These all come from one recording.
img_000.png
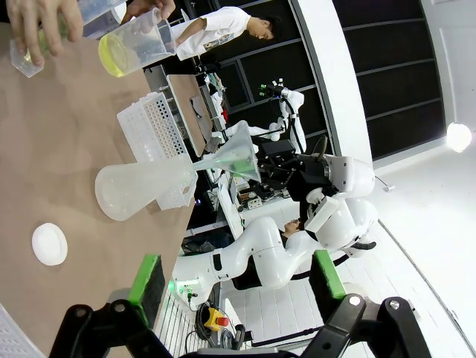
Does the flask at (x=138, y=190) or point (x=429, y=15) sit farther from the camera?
Point (x=429, y=15).

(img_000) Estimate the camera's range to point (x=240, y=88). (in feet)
About 14.9 ft.

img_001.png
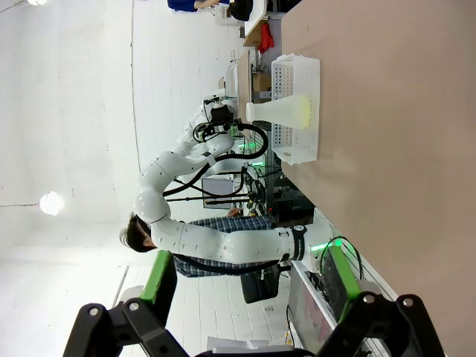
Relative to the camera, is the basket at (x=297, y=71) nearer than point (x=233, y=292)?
Yes.

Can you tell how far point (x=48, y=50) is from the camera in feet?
About 12.0 ft.

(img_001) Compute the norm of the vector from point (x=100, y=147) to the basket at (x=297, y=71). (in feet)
About 15.4 ft.

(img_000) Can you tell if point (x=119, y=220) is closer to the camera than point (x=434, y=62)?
Yes.

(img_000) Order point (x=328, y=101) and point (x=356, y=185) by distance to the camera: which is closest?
Point (x=356, y=185).

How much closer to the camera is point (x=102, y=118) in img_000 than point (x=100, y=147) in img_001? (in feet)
12.9 ft.

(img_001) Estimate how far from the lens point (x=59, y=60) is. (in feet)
About 12.4 ft.

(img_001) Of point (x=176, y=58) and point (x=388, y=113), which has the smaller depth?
Point (x=388, y=113).

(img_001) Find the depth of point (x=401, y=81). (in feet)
About 1.1 ft.

